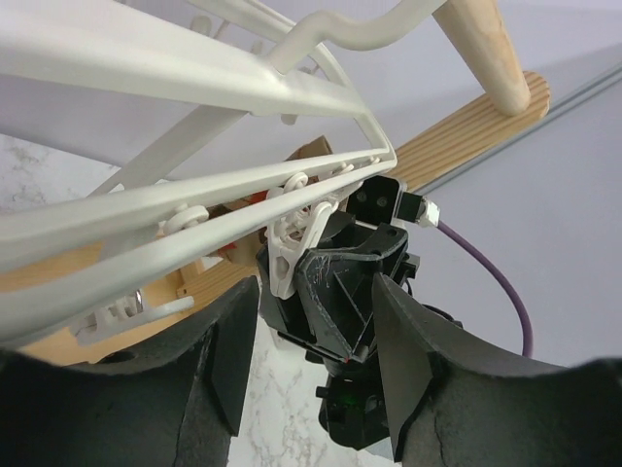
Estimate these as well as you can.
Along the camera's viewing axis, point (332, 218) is 279 mm out.
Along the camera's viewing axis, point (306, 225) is 179 mm out.
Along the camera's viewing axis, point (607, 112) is 822 mm out.
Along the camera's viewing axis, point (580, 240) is 816 mm out.
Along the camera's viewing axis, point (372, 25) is 153 mm out.
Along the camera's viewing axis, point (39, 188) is 554 mm out.
